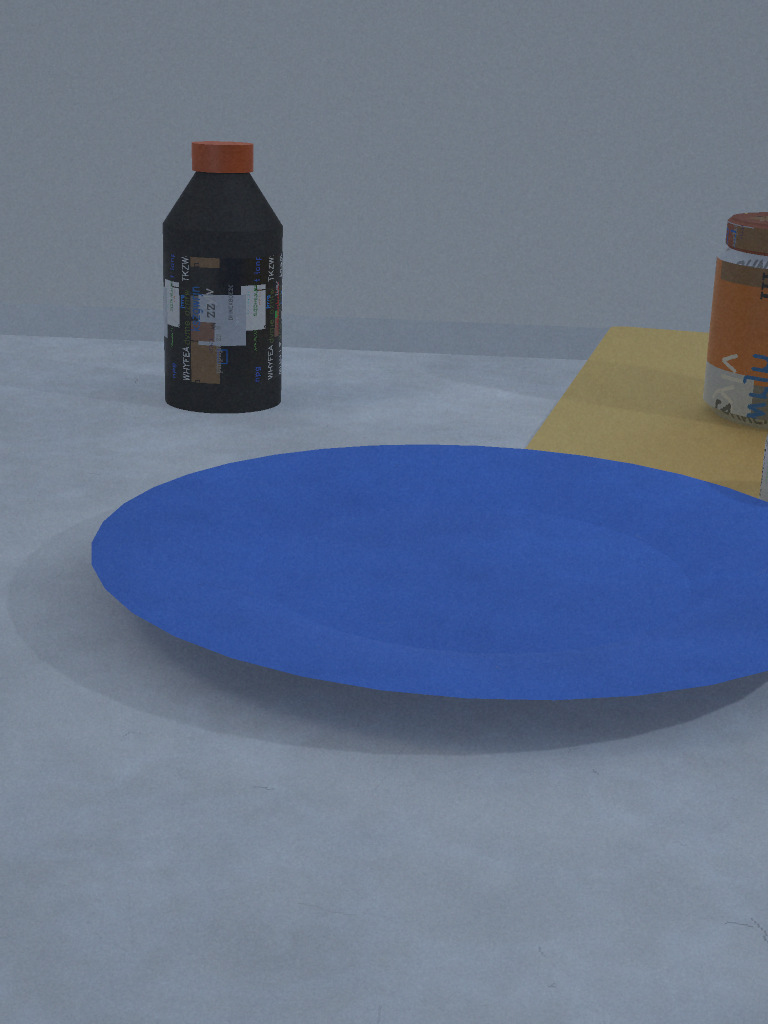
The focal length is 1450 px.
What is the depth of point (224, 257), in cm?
69.4
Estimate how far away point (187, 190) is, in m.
0.704
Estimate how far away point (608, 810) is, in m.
0.348
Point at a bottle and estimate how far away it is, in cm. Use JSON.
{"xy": [222, 288], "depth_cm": 69.8}
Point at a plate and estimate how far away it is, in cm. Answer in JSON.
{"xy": [452, 570], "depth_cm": 49.2}
